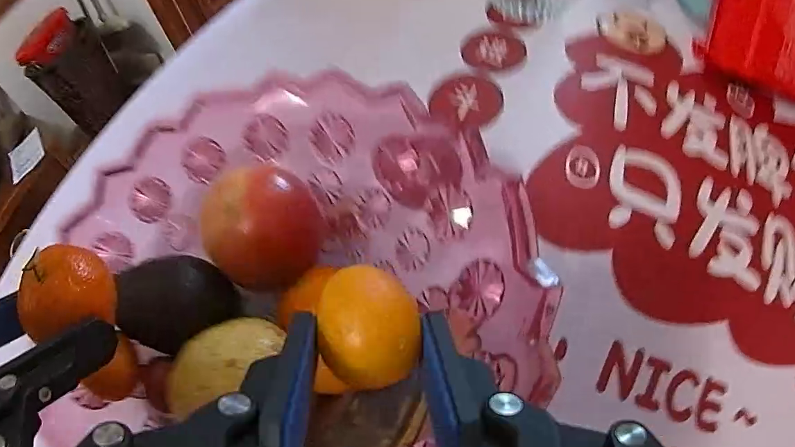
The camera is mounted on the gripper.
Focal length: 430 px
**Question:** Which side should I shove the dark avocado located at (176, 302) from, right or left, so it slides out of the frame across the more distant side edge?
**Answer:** Left.

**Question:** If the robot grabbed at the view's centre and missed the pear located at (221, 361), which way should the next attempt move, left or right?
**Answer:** Left.

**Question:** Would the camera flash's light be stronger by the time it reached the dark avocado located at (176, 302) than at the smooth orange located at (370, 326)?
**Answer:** No.

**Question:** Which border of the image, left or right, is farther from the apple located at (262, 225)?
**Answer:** Right.

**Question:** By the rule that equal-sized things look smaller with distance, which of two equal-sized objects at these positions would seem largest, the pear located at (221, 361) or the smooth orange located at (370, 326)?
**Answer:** The smooth orange.

